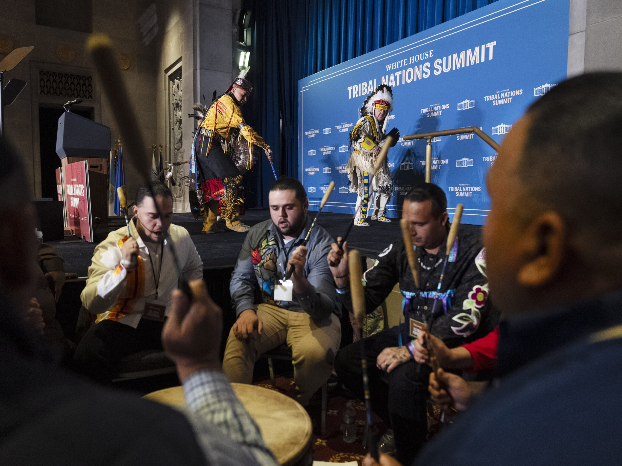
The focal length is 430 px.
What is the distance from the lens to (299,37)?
8714 millimetres

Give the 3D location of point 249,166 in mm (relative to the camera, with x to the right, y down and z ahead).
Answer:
(-755, -815, 5310)

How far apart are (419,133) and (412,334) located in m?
4.31

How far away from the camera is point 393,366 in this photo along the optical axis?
1.90 m

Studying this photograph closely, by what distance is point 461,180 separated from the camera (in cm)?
530

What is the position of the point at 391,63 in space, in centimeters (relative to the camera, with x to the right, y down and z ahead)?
(116, -246, 628)

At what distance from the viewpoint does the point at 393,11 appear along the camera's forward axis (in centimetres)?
663

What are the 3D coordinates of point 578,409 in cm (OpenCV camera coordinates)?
(25, 16, 40)

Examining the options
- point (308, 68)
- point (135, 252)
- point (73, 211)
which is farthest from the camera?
point (308, 68)

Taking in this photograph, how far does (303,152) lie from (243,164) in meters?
3.29

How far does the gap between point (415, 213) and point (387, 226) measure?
139 inches

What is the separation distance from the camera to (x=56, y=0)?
10114mm

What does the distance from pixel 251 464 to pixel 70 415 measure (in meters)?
0.24

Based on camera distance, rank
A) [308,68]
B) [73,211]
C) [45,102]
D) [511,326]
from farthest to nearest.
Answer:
1. [45,102]
2. [308,68]
3. [73,211]
4. [511,326]

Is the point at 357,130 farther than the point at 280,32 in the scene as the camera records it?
No

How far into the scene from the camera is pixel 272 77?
9.36 meters

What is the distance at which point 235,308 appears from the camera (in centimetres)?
264

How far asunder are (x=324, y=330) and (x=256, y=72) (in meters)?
8.61

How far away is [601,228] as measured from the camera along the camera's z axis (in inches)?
19.4

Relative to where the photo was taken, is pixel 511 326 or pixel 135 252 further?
pixel 135 252

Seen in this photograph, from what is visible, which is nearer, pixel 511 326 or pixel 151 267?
pixel 511 326

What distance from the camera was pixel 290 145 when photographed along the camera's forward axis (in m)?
9.04

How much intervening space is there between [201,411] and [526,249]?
0.51m
